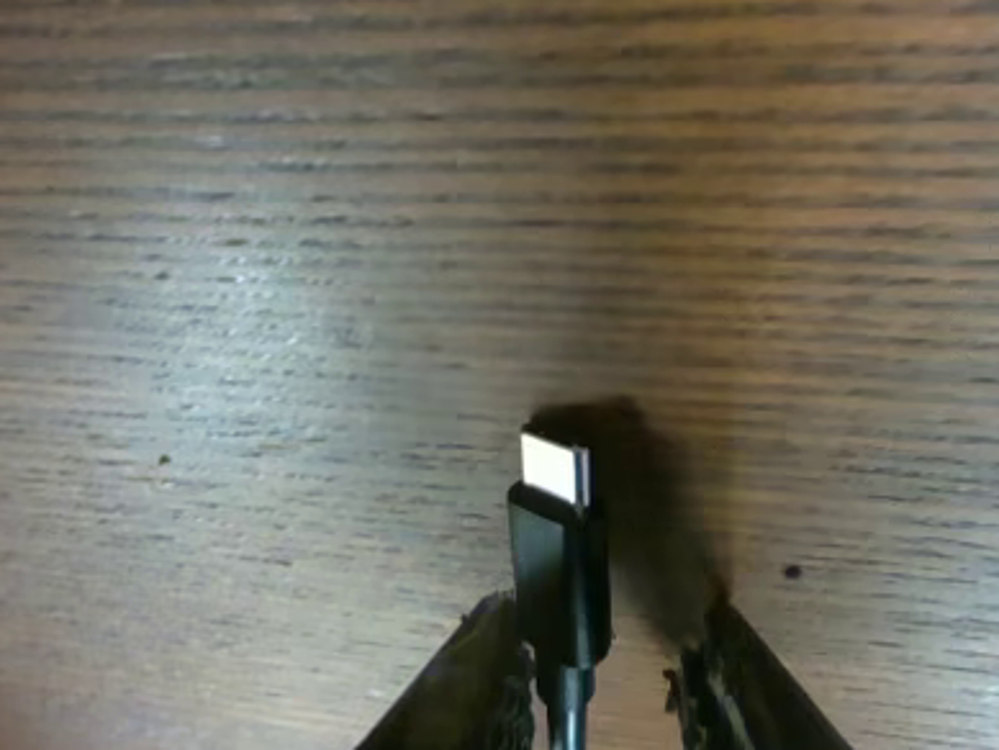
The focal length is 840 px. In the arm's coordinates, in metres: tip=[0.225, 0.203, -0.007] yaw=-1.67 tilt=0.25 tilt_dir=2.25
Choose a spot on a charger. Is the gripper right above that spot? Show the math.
Charger: pixel (563, 553)
Where the gripper would land: (612, 639)
Offset right in the picture ≈ -0.005 m
Offset up in the picture ≈ 0.016 m
Picture right, in the arm's axes = (cos(yaw), sin(yaw)) = (cos(-1.67), sin(-1.67)) = (-0.099, -0.995)
Picture up, in the arm's axes = (-sin(yaw), cos(yaw)) = (0.995, -0.099)
Move = offset right · picture right + offset up · picture up = -0.005 · (-0.099, -0.995) + 0.016 · (0.995, -0.099) = (0.016, 0.003) m
Target = tip + move = (0.225, 0.203) + (0.016, 0.003) = (0.241, 0.206) m
Length of the move = √(0.016² + 0.003²) = 0.016 m
Lined up (within 0.02 m)? 0.016 < 0.02, so yes
